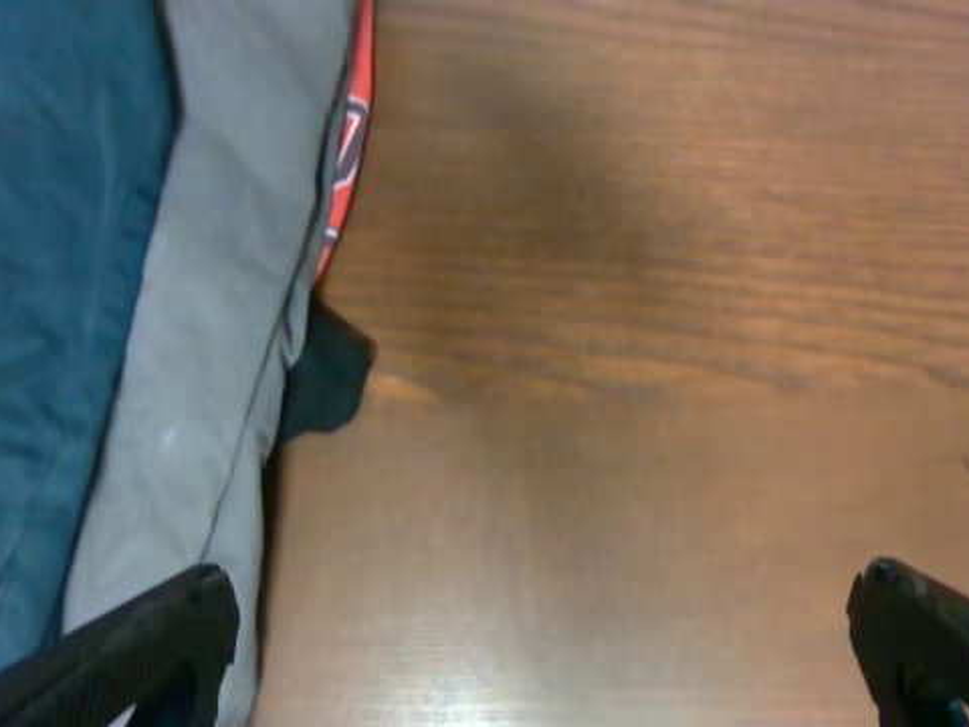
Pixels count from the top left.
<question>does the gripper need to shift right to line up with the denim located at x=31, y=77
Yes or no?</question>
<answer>No</answer>
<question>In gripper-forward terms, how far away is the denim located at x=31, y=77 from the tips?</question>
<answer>23.6 centimetres</answer>
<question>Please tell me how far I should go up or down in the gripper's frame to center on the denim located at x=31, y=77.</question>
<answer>Up 6.0 centimetres</answer>
